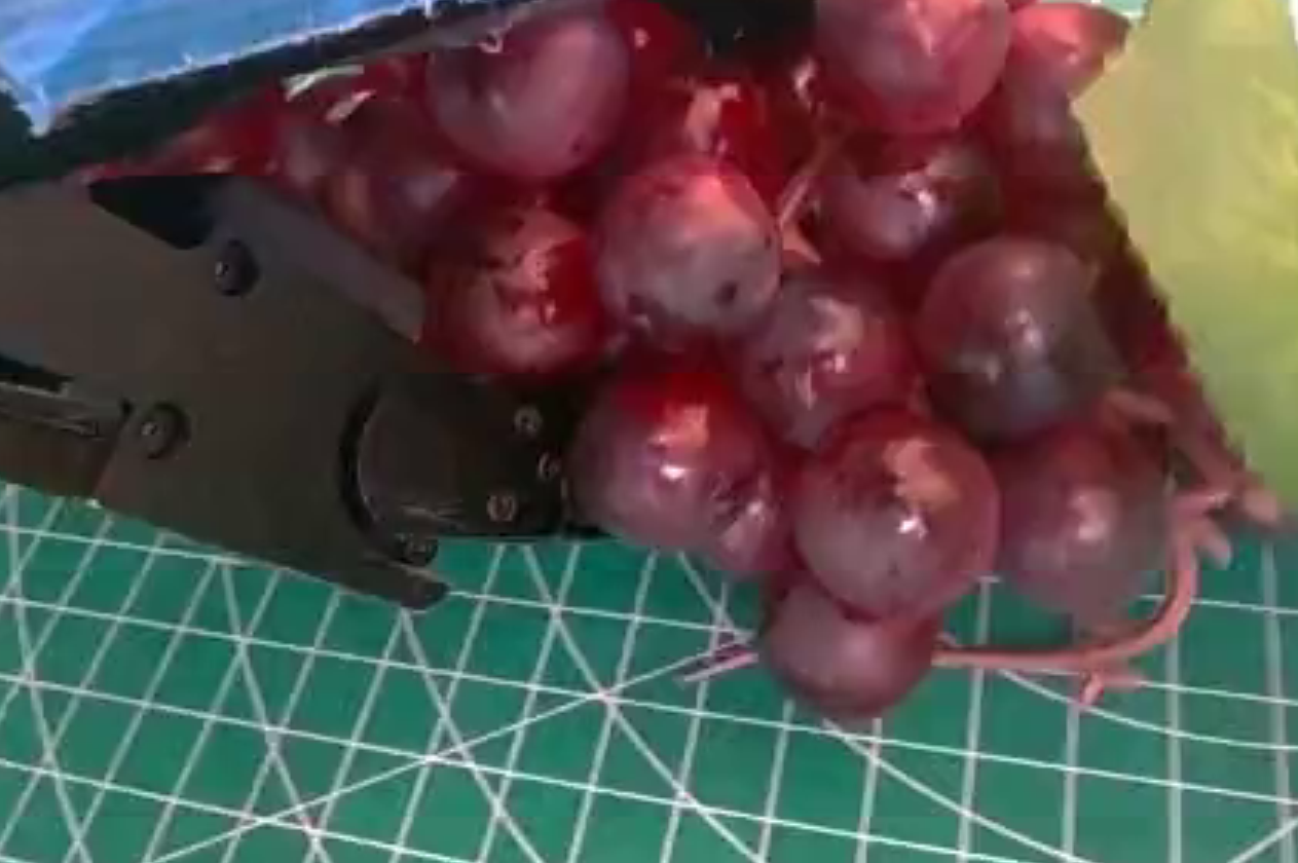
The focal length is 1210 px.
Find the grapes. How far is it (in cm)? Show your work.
Location: (837, 303)
Edges: (748, 391), (897, 311)
Span in the image = sqrt((897 - 748)^2 + (391 - 311)^2) = 169 px
True span: about 1.5 cm
Distance = focal length * true span / span in the image = 1210 * 1.5 / 169 = 10.7 cm
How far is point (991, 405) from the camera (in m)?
0.107
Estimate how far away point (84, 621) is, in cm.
15.7
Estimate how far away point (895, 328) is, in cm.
11.0
